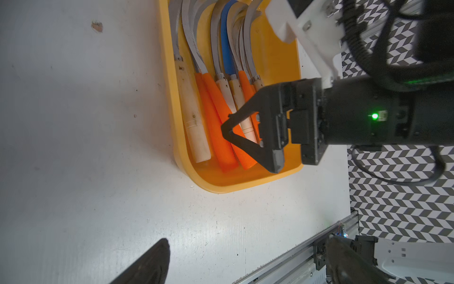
- the orange-handled sickle near (248, 89) less than 3.6 inches from the end effector fingertips
(yes/no)
- no
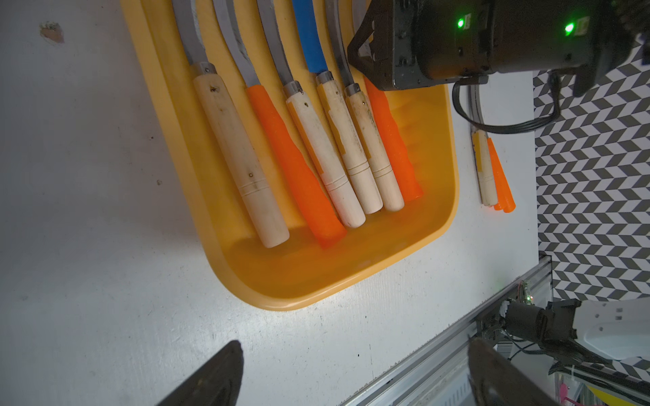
- the orange handle near (315, 206) less than 2 inches from the end effector fingertips
(yes/no)
- no
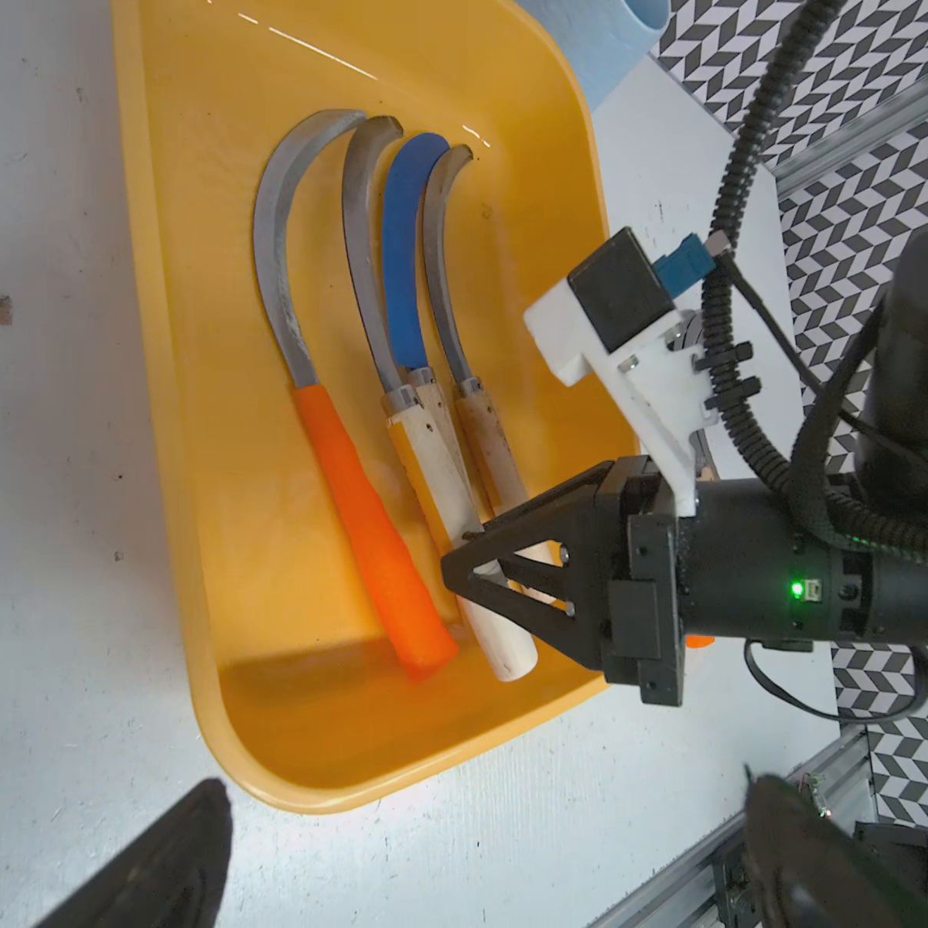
- the blue blade near (415, 159) less than 6.8 inches from the end effector fingertips
(yes/no)
- no
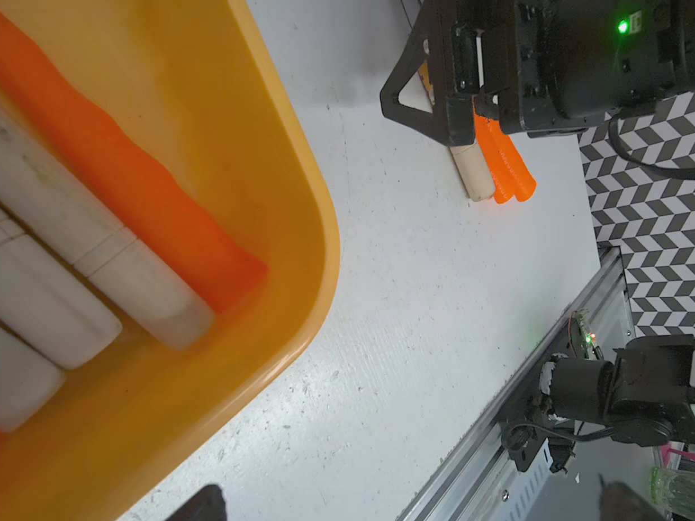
- the orange handle near (123, 175) less than 9 inches from the end effector fingertips
(yes/no)
- yes
